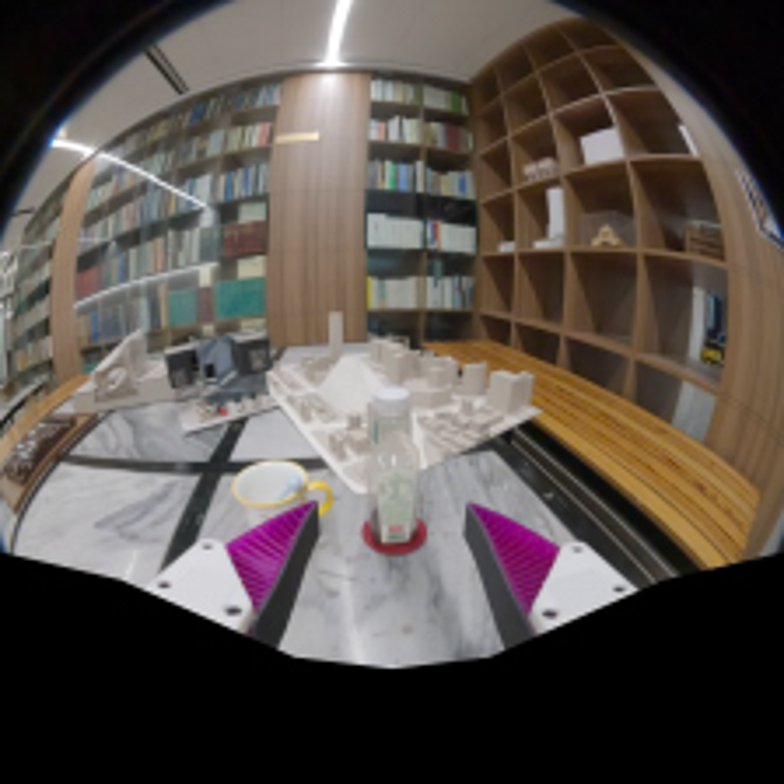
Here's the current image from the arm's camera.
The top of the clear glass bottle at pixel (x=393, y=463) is 21.1 cm above the table.
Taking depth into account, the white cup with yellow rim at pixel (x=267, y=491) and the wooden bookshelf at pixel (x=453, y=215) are 311.6 cm apart.
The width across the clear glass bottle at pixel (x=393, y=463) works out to 5.4 cm.
